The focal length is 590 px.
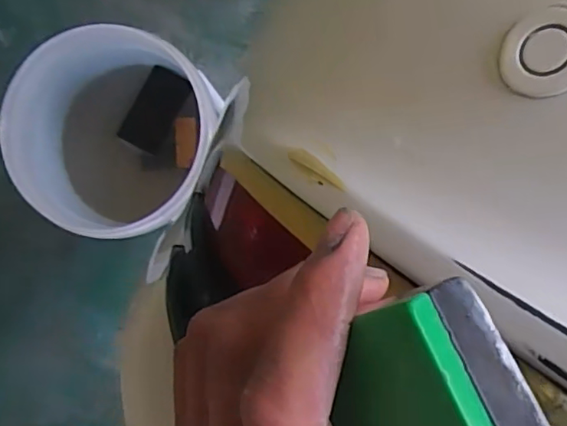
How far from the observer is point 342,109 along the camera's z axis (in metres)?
0.262

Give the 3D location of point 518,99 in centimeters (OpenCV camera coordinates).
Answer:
(8.0, -3.9, 20.2)

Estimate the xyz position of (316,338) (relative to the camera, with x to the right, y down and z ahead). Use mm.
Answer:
(7, 28, 134)

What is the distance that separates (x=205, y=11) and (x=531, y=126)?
3.407 ft

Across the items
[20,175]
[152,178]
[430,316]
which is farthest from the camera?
[152,178]

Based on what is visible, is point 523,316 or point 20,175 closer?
point 523,316

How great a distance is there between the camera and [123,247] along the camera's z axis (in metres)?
1.278

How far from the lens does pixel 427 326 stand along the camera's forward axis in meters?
0.119

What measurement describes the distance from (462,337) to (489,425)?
0.058 ft

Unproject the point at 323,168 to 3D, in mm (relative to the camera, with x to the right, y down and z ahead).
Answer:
(17, -18, 244)

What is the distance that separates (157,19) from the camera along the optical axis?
1.159 m

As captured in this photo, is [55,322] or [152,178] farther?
[55,322]

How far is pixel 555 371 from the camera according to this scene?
0.566ft

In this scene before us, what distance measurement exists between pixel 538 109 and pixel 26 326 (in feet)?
4.337

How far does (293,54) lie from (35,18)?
0.938 meters

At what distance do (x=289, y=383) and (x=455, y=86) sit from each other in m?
0.139

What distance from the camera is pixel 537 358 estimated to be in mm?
176

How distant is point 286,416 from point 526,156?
119 millimetres

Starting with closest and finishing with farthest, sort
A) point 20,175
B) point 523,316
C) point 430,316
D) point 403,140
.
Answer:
point 430,316 < point 523,316 < point 403,140 < point 20,175

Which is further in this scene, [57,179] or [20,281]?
[20,281]

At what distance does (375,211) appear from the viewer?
0.217 metres

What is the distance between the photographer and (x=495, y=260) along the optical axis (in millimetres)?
188

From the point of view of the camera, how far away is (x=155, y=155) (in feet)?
3.194
